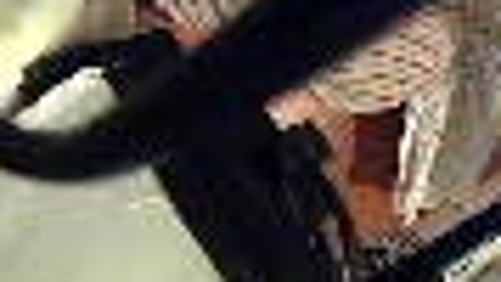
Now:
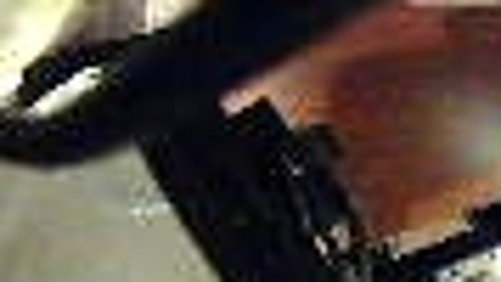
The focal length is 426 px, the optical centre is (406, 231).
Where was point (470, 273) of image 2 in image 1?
[482, 263]
